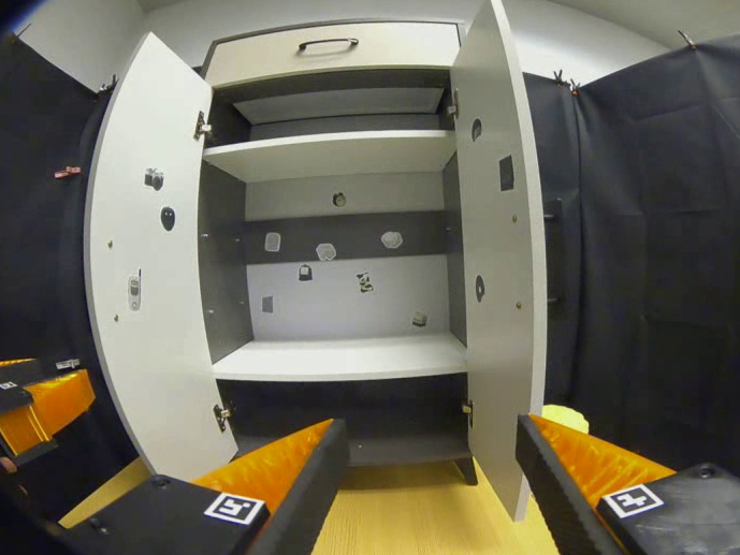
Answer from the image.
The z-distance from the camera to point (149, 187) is 40 centimeters.
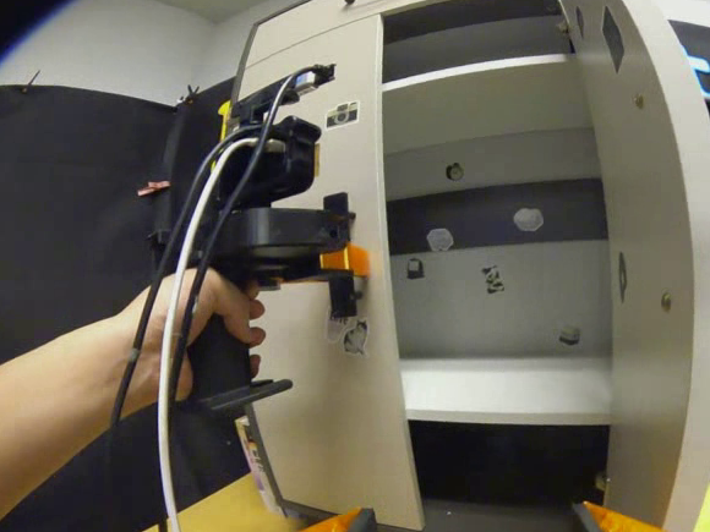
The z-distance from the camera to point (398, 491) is 41 centimeters.
